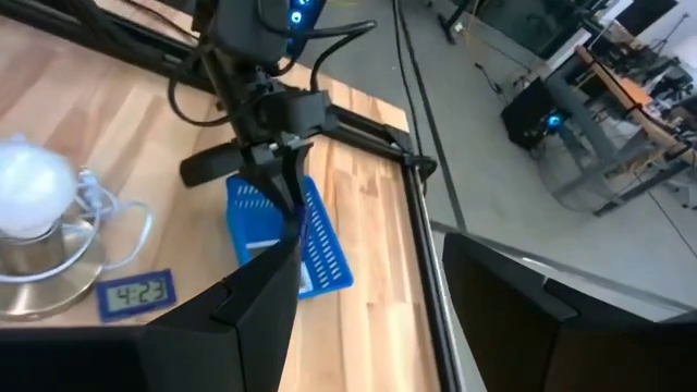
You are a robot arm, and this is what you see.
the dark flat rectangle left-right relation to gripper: left
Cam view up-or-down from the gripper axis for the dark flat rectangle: down
